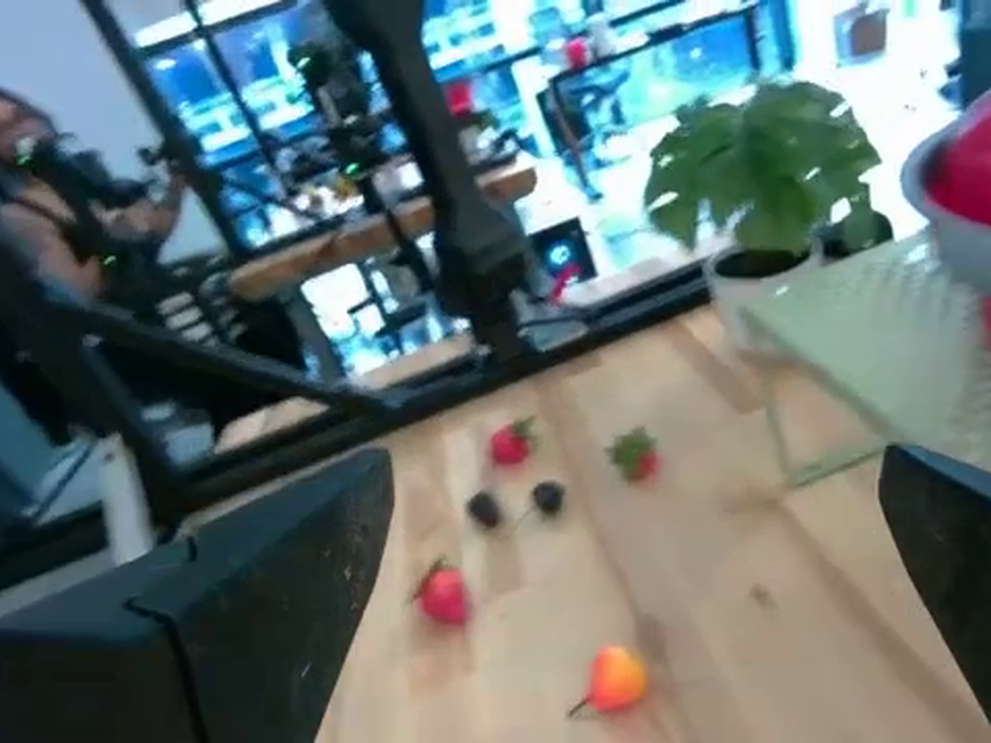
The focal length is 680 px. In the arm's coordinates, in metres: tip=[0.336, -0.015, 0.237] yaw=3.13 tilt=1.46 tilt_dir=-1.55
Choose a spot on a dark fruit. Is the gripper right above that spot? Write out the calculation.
Dark fruit: pixel (482, 506)
Spot straight below the gripper: below the picture
Offset right in the picture ≈ -0.176 m
Offset up in the picture ≈ 0.318 m
Picture right, in the arm's axes = (cos(yaw), sin(yaw)) = (cos(3.13), sin(3.13)) = (-1.000, 0.012)
Picture up, in the arm's axes = (-sin(yaw), cos(yaw)) = (-0.012, -1.000)
Move = offset right × picture right + offset up × picture up = -0.176 × (-1.000, 0.012) + 0.318 × (-0.012, -1.000) = (0.172, -0.320) m
New position = tip + move = (0.336, -0.015) + (0.172, -0.320) = (0.508, -0.335) m
Distance to move = √(0.172² + (-0.320)²) = 0.363 m
Lined up (within 0.02 m)? 0.363 ≥ 0.02, so no
